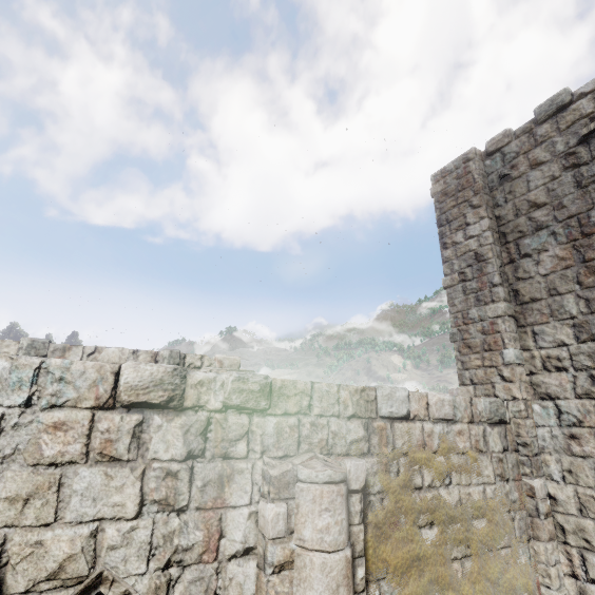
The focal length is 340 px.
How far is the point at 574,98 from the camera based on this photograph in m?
6.92

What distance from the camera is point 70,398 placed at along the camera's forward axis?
313 centimetres

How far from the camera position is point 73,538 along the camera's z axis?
2882mm

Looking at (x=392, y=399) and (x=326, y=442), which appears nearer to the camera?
(x=326, y=442)

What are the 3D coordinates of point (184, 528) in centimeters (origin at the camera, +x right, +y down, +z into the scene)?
(-112, 228, 332)

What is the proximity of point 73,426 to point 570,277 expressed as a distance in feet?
26.6

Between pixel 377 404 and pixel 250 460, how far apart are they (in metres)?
2.07

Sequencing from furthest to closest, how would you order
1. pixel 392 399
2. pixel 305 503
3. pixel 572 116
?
pixel 572 116
pixel 392 399
pixel 305 503

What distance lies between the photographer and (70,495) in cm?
295

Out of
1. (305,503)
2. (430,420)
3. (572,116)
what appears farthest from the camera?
(572,116)

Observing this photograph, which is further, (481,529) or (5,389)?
(481,529)

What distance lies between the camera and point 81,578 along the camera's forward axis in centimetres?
284

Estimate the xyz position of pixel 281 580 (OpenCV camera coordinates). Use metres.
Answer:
(-0.17, 2.89, 3.43)

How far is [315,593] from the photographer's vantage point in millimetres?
3337

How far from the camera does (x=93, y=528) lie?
2.97m

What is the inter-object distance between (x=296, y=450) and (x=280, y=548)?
974mm

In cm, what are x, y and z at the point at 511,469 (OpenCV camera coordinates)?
(386, 313, 617)

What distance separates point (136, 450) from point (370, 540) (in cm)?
313

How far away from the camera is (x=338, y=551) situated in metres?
3.53

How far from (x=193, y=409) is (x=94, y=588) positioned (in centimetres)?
163

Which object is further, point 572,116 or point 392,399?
point 572,116

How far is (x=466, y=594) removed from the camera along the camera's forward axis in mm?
4856

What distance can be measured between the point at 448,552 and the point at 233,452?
12.1 ft
